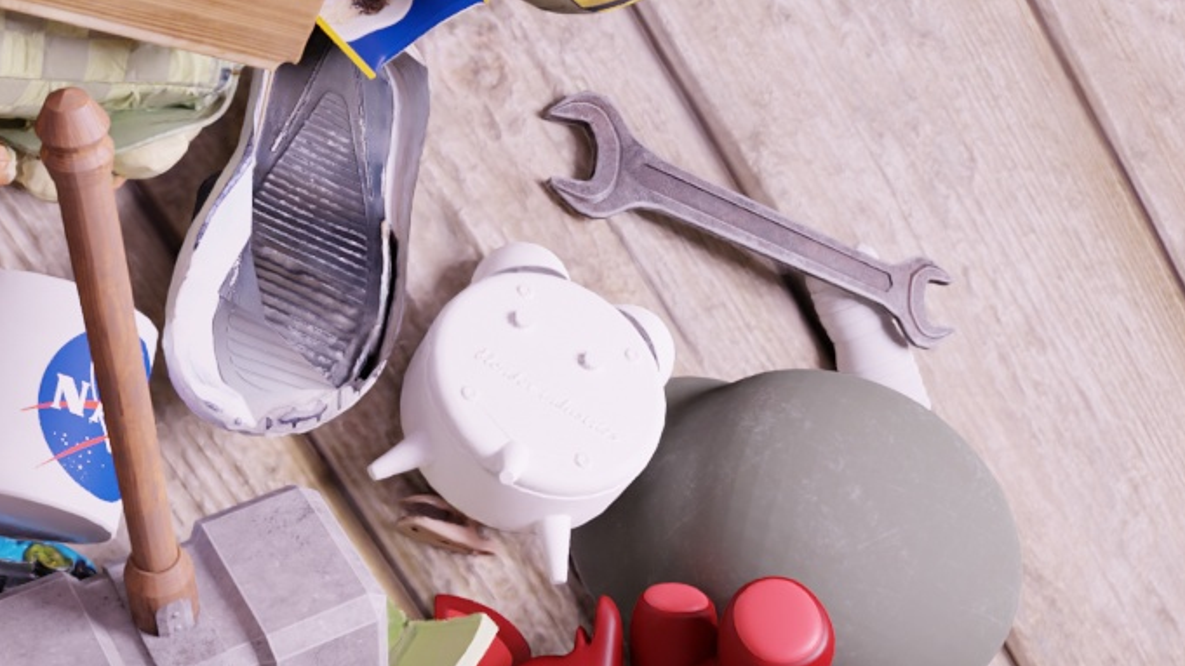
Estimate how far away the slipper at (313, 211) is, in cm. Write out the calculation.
Opposite edges: (334, 43), (248, 435)
Real span parallel to the image plane ≈ 19.1 cm
Span in pixels = √((334 - 248)² + (435 - 43)²) = 401 px
Focal length ≈ 1600 px
Depth = focal length · real span / span in pixels = 1600 · 19.1 / 401 = 76.2 cm
